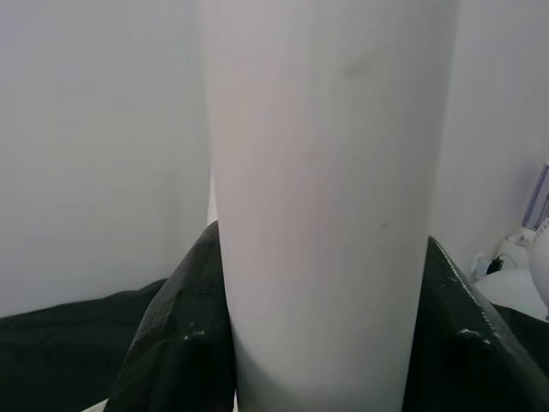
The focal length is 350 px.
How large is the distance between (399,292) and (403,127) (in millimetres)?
27

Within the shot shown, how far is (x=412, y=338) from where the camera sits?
0.205 ft

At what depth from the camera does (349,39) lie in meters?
0.052

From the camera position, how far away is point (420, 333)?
0.199 ft

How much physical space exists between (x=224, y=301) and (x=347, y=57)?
4.6cm

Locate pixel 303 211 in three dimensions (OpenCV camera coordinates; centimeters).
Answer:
(0.4, 0.1, 5.3)

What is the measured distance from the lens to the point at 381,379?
0.199 ft

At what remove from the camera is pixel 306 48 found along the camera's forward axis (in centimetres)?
5.3

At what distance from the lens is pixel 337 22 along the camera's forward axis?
5.1cm

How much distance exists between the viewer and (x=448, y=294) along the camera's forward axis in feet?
0.200

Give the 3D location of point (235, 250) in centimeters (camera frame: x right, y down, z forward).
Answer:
(-0.7, 0.8, 5.9)

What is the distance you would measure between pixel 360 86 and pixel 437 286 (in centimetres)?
3.8

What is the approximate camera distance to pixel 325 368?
5.8 centimetres

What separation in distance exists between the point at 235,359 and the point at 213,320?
0.037 ft

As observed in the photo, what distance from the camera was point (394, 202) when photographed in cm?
5.5

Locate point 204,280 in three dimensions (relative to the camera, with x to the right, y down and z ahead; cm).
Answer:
(-1.3, 1.4, 6.4)

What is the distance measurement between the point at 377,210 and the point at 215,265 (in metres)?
0.033
